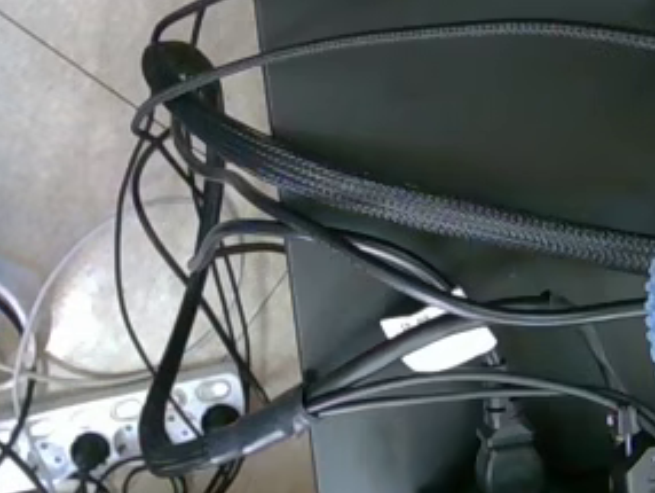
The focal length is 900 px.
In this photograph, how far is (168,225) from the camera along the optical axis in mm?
879

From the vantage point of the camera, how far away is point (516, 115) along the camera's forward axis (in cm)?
36.6

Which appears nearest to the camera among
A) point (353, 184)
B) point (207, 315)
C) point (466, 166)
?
point (353, 184)

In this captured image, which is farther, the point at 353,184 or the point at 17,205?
the point at 17,205

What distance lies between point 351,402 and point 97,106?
59.9cm

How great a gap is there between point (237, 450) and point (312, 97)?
0.519 ft

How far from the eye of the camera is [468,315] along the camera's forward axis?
1.077ft

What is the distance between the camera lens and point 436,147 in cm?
36.6

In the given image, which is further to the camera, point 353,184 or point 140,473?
point 140,473

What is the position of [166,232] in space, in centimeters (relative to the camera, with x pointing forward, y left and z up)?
(88.0, 16.0, 1.4)

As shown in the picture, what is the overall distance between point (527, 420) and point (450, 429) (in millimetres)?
33

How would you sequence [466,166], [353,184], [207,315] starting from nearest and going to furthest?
[353,184] → [466,166] → [207,315]

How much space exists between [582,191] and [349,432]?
0.14 m

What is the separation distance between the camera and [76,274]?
899mm

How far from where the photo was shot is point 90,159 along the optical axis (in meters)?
0.88

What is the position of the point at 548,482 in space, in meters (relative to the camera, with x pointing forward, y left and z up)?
(0.367, -0.086, -0.093)

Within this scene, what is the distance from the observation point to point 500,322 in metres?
0.33

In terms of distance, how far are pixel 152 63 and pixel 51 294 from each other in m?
0.55

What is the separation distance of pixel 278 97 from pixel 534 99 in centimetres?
10.1

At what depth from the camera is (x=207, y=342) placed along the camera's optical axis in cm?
89.2

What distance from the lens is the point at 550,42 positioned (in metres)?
0.36

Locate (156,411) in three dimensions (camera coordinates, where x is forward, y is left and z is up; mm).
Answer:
(566, 109, -105)
